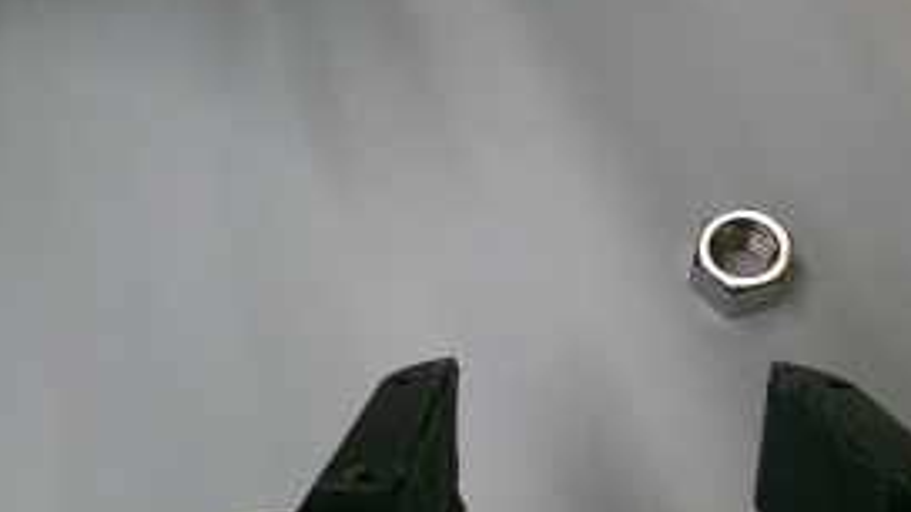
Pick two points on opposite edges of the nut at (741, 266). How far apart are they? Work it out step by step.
Physical span ~ 2.4 cm
Endpoints: (729, 316), (755, 212)
Span in pixels = sqrt((755 - 729)**2 + (316 - 212)**2) = 107 px
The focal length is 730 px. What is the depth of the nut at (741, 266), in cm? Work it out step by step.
Distance = focal length * physical span / span in pixels = 730 * 2.4 / 107 = 16.4 cm
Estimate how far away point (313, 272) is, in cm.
19.0
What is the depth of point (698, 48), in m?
0.203
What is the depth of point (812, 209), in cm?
17.8
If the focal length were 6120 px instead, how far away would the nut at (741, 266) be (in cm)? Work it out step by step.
Distance = focal length * physical span / span in pixels = 6120 * 2.4 / 107 = 137.3 cm
